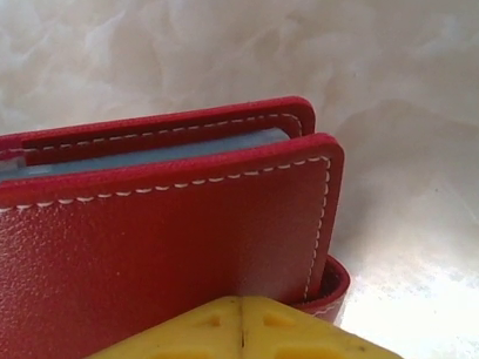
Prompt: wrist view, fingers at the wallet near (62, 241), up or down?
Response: up

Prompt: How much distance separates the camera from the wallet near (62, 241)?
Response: 7.5 centimeters

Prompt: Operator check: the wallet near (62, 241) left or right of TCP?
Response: left

